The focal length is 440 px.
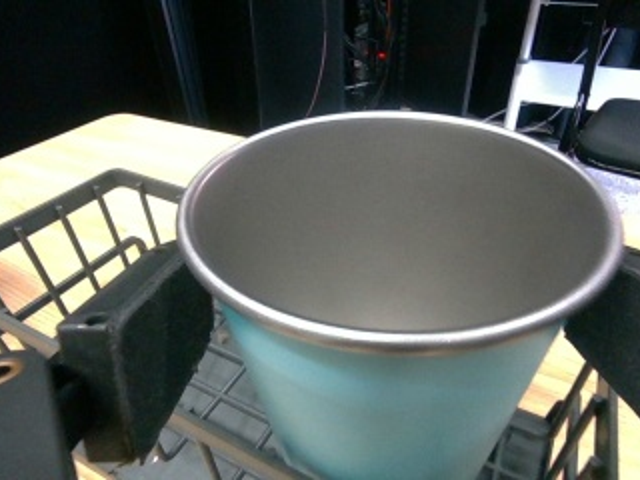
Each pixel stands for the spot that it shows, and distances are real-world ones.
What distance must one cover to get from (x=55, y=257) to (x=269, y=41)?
3.522 feet

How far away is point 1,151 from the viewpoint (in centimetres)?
112.4

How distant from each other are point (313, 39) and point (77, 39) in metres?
0.65

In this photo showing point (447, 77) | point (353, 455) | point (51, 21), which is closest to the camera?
point (353, 455)

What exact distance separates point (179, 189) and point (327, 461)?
16.2 centimetres

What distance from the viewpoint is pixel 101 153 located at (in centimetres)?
49.1

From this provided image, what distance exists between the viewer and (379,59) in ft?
6.27

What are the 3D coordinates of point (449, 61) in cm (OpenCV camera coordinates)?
(46.8, -64.8, 154.3)

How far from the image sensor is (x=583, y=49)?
160.0 centimetres

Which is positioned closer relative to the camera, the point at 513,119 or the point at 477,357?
the point at 477,357

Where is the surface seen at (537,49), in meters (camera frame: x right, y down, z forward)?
(0.860, -0.758, 1.665)

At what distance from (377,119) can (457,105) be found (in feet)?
5.22

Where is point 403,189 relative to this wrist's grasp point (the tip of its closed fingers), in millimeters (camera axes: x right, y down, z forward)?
(7, -20, 3)

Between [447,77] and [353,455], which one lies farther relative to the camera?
[447,77]

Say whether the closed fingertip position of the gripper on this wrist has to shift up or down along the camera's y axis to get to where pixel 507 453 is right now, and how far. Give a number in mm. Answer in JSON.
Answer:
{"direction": "down", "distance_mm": 76}

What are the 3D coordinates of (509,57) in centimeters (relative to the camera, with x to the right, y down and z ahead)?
(76.4, -73.9, 170.4)

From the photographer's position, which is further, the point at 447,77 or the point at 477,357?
the point at 447,77

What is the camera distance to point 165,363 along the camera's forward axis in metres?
0.08

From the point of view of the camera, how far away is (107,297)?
69 mm

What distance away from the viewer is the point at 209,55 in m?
1.39

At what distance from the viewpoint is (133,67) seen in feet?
4.44

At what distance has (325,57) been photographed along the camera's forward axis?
1.40 meters

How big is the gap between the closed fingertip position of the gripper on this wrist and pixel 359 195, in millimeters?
19

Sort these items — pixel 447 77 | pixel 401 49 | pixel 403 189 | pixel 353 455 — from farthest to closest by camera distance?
pixel 401 49, pixel 447 77, pixel 403 189, pixel 353 455

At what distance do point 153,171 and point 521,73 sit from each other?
1.49m

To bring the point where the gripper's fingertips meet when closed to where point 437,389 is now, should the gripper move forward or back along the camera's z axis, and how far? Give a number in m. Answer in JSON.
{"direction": "back", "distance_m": 0.056}

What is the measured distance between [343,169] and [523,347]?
70 mm
